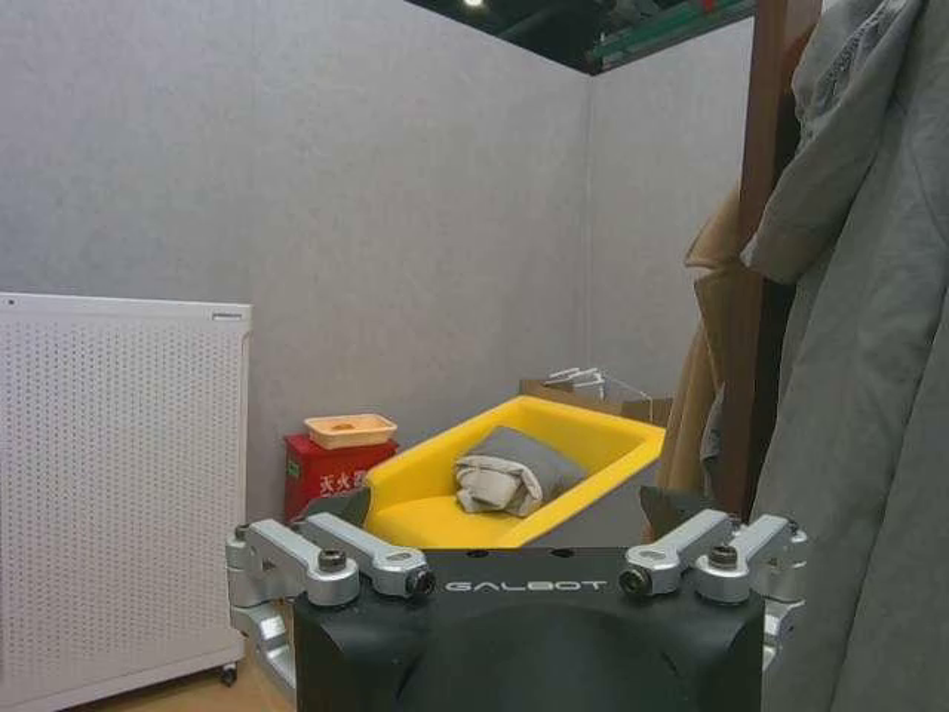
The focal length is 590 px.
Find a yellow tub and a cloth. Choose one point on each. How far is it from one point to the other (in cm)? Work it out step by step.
Yellow tub: at (412, 511), depth ≈ 193.2 cm
Cloth: at (512, 473), depth ≈ 189.1 cm
Offset across the image ≈ 35.1 cm
Depth offset = 193.2 - 189.1 = 4.1 cm
Total distance = √(offset across the image² + depth offset²) = √(35.1² + 4.1²) = 35.3 cm
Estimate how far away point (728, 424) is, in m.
0.53
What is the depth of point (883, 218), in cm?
34.5
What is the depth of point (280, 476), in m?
2.08
